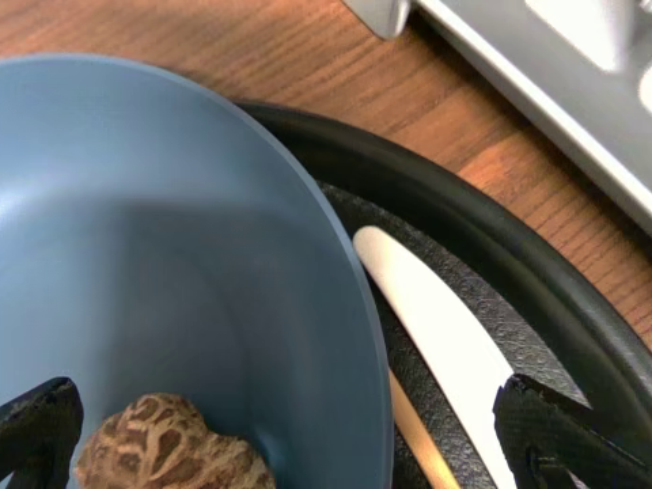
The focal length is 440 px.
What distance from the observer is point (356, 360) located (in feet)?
0.375

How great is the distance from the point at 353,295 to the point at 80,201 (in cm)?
11.2

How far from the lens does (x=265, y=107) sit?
159mm

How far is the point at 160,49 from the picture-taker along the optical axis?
0.188 metres

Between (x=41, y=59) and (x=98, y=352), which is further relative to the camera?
(x=98, y=352)

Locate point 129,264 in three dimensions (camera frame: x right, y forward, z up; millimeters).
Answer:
(-73, 159, -7)

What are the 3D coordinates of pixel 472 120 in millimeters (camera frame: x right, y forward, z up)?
(55, 174, 48)

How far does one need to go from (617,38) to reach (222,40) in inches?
5.66

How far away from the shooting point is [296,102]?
0.587ft

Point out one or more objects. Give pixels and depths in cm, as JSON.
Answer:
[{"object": "dark blue plate", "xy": [57, 245], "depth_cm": 15.8}]

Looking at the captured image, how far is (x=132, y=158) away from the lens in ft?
0.490

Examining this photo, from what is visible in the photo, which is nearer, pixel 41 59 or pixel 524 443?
pixel 524 443

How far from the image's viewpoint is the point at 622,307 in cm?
15.5

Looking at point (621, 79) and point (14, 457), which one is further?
point (621, 79)

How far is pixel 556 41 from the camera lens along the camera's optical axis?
0.405 ft

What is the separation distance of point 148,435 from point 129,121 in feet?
0.321

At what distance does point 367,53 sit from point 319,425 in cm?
14.4

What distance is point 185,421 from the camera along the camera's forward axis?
0.125m
